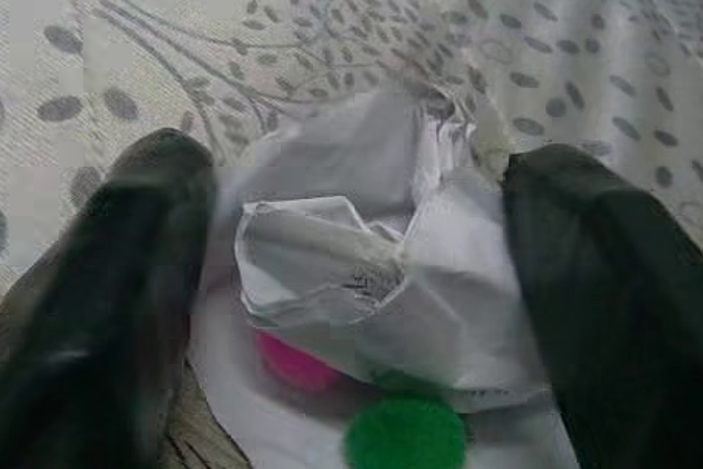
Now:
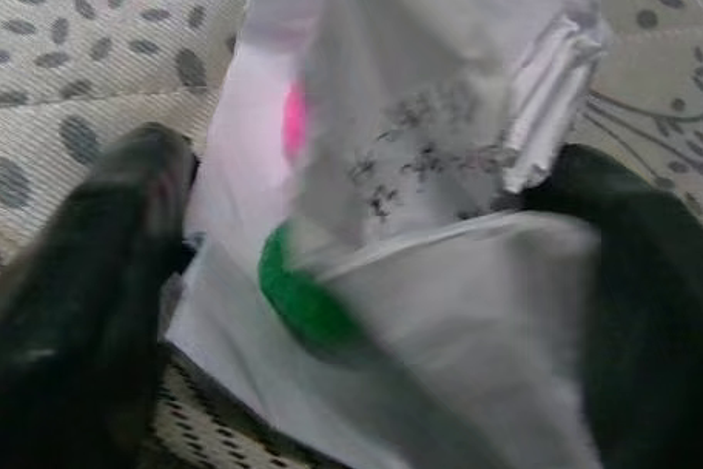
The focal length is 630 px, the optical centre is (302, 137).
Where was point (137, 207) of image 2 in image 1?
on the gripper
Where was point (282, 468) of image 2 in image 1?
out of view
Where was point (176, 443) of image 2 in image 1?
out of view
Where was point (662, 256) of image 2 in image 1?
on the gripper
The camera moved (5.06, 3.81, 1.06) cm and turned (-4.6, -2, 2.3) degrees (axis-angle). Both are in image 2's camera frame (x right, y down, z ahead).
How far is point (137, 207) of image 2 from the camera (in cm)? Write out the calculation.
Same point in image 1: it moves with the camera, so can't triangulate
Depth: about 7.7 cm
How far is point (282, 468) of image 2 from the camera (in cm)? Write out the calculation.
Same point in image 1: out of view, so can't triangulate
Depth: about 7.8 cm
